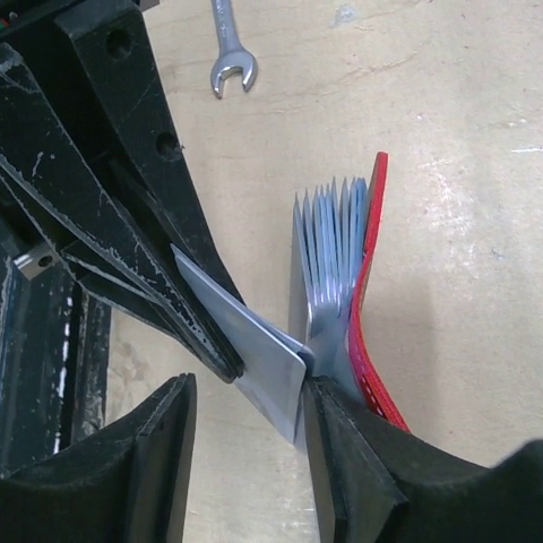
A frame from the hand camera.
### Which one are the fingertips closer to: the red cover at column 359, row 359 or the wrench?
The red cover

